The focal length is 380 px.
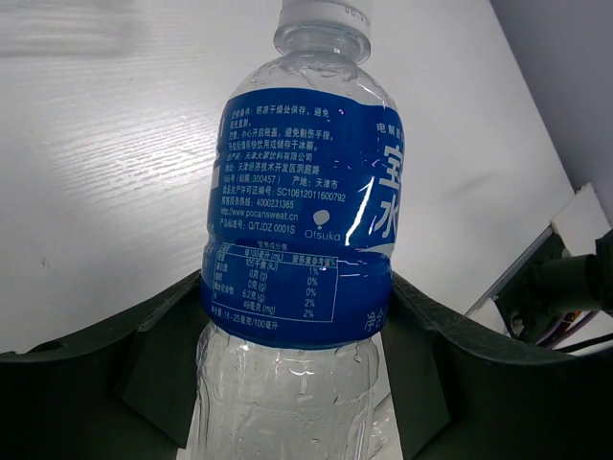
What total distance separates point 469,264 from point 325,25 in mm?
337

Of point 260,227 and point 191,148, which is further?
point 191,148

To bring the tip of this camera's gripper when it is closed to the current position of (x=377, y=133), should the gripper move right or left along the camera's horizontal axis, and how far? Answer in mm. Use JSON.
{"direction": "right", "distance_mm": 26}

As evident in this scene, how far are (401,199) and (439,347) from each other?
29.4 centimetres

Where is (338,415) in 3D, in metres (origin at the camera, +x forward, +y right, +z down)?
(0.118, 0.009, 0.057)

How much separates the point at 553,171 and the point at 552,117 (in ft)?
0.385

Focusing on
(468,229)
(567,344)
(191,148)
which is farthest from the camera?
(567,344)

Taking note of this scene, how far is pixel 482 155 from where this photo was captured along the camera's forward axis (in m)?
0.465

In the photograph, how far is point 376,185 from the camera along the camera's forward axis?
10.9 cm

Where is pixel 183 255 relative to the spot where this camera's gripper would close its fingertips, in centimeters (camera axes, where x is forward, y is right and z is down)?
(8.1, -7.1, -0.4)

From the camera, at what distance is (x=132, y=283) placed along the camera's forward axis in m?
0.210

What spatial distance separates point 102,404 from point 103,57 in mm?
234

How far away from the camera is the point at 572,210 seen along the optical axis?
561mm

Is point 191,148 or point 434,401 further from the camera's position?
point 191,148

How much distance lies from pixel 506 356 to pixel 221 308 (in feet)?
0.238

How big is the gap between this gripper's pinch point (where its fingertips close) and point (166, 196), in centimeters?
12.4

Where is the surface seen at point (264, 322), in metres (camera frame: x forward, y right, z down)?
(0.101, -0.012, 0.023)

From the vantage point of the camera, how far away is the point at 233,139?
110mm

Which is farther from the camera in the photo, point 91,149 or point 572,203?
point 572,203

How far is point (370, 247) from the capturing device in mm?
108

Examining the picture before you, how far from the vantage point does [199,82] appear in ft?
0.870

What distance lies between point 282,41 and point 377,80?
0.938ft

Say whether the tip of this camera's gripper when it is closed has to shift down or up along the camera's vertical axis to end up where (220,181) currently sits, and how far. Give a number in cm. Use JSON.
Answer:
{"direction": "up", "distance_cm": 3.2}

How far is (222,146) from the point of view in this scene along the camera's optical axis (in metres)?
0.115

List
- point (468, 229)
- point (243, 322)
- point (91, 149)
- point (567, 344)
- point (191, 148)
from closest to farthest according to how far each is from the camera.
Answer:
point (243, 322)
point (91, 149)
point (191, 148)
point (468, 229)
point (567, 344)

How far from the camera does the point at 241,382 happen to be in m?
0.115

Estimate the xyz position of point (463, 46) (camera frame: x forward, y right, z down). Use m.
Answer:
(0.507, 0.210, -0.258)
